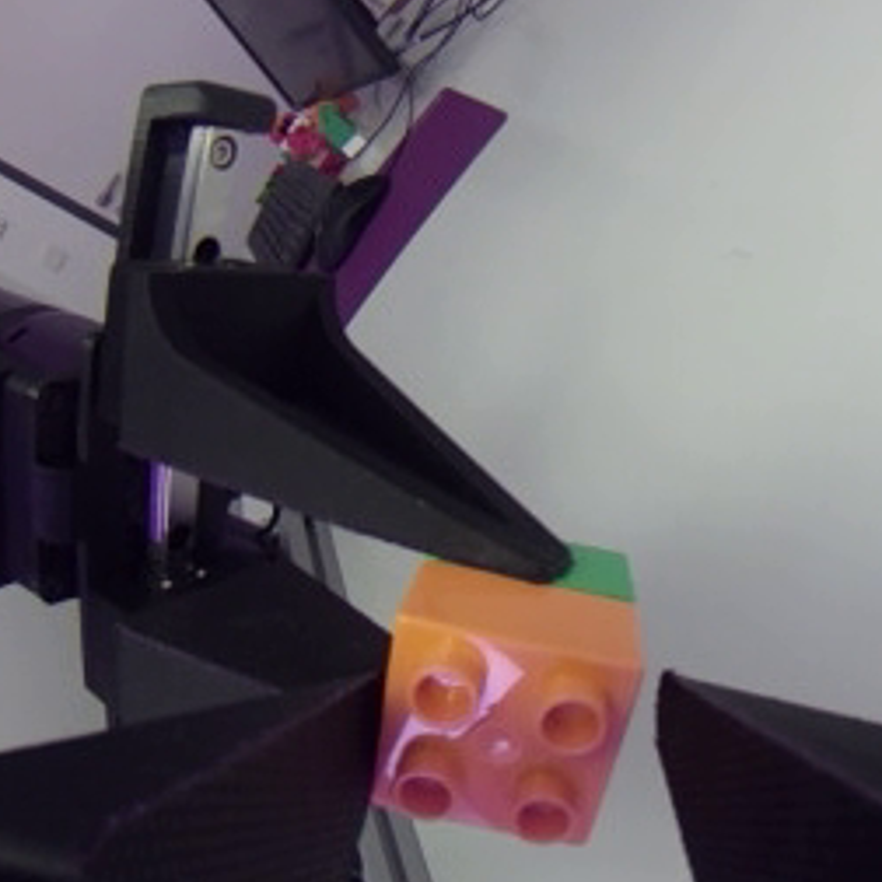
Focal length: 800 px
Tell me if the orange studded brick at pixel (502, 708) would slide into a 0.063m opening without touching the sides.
yes

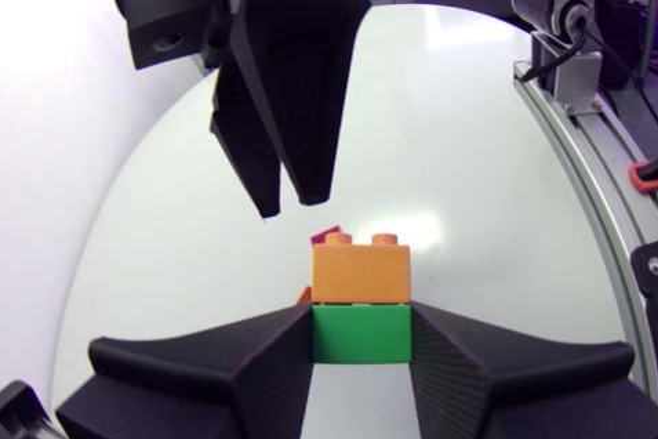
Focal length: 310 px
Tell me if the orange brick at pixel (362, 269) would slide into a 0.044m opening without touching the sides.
yes

